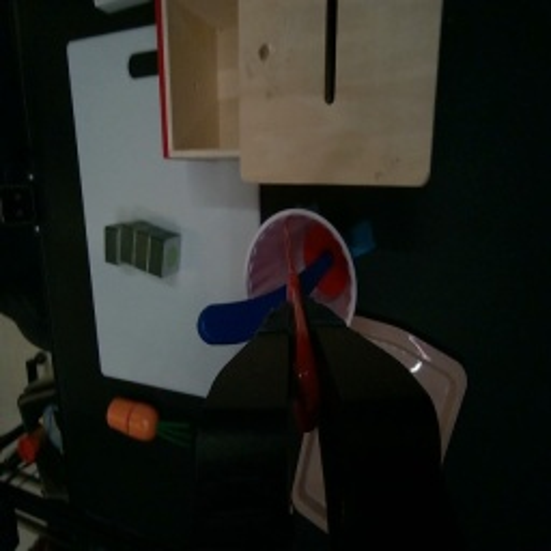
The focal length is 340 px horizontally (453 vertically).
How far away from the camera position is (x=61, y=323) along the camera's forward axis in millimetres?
567

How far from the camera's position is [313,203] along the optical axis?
0.396 m

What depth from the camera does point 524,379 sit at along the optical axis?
0.356 metres

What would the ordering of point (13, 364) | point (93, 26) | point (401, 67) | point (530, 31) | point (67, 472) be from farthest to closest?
1. point (13, 364)
2. point (67, 472)
3. point (93, 26)
4. point (530, 31)
5. point (401, 67)

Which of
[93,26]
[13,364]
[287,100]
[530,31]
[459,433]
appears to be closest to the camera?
[287,100]

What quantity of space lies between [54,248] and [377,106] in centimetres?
52.7

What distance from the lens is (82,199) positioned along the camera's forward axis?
50.5cm

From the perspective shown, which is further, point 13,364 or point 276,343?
point 13,364

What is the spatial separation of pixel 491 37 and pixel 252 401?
37.1 cm

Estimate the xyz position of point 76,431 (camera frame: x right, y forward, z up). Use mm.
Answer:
(-362, 599, -209)

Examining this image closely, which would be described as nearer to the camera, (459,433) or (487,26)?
(487,26)

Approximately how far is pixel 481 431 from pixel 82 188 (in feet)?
1.921

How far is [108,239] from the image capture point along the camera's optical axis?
0.451m

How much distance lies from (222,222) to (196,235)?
0.137 ft

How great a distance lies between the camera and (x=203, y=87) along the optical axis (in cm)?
38.1

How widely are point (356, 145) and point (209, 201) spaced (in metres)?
0.228

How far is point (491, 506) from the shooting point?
389mm

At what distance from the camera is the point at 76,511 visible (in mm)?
636

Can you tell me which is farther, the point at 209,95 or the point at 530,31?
the point at 209,95

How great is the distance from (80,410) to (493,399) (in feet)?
2.064

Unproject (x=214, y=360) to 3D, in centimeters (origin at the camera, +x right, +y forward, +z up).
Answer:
(-9.0, 47.7, -8.9)

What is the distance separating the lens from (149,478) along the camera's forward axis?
1.831ft

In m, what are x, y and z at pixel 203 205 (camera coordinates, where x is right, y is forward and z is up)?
(-0.098, 0.442, 0.070)
